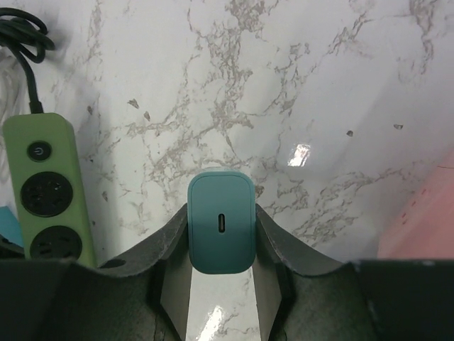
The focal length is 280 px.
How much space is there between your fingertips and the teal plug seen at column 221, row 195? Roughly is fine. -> About 3 centimeters from the teal plug seen at column 221, row 195.
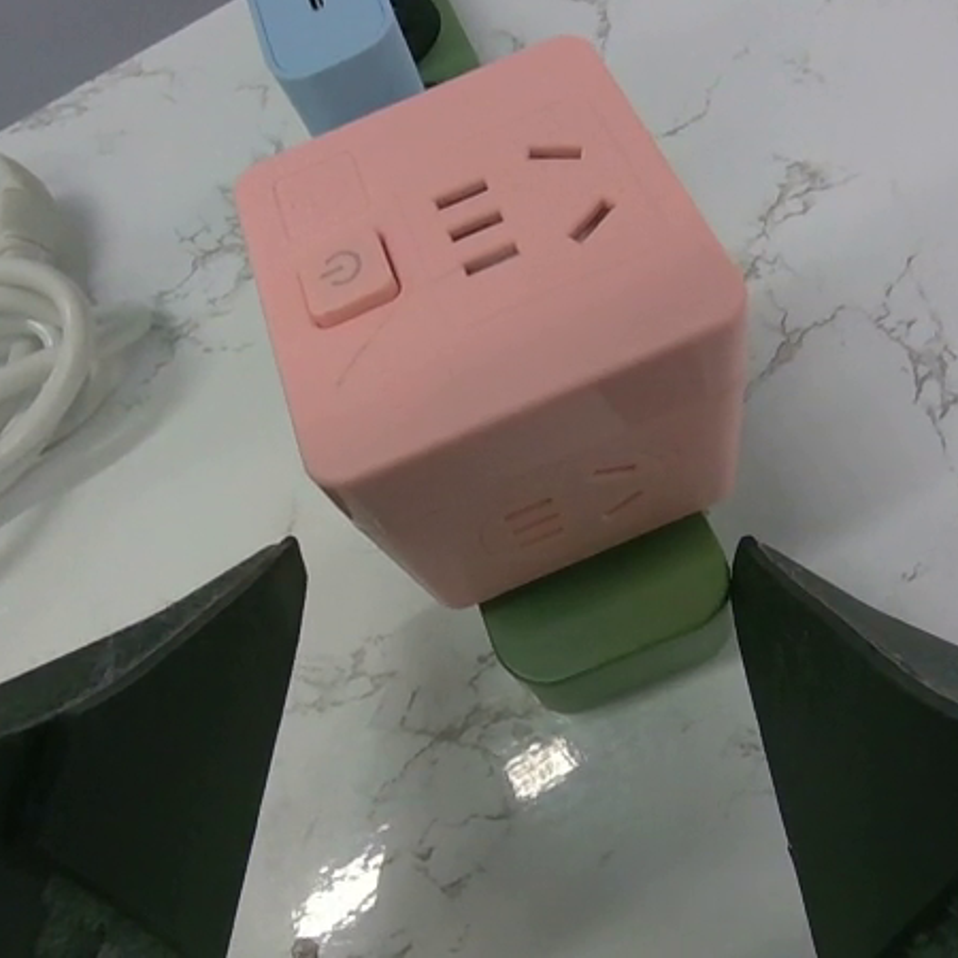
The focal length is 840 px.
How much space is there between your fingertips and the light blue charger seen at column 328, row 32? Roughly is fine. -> About 11 centimeters from the light blue charger seen at column 328, row 32.
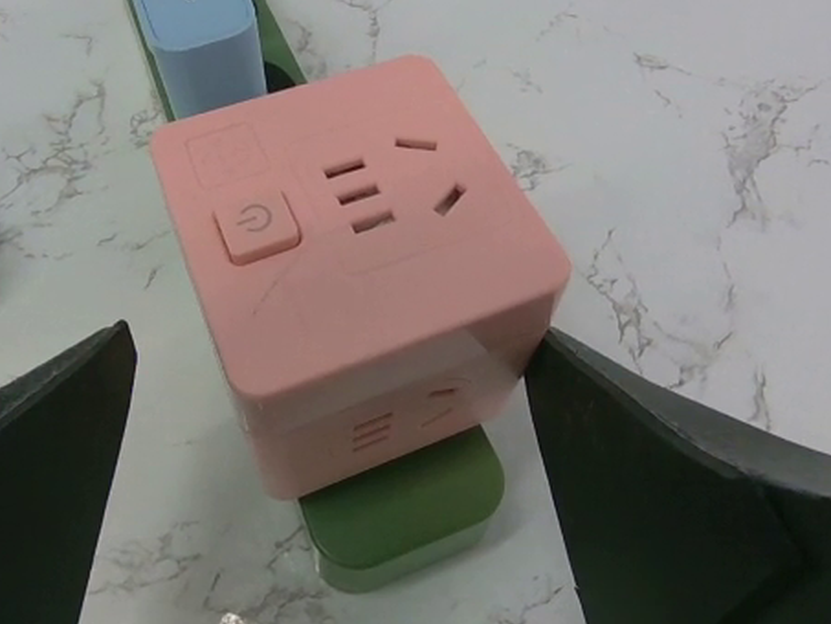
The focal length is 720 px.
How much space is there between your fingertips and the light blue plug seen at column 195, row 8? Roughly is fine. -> About 9 centimeters from the light blue plug seen at column 195, row 8.
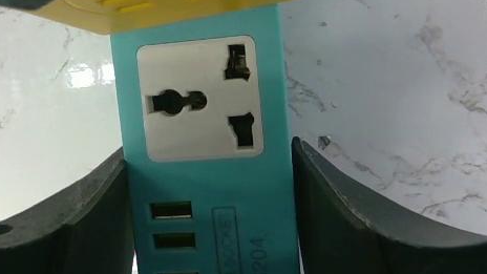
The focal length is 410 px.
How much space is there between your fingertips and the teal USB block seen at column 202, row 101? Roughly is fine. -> About 4 centimeters from the teal USB block seen at column 202, row 101.
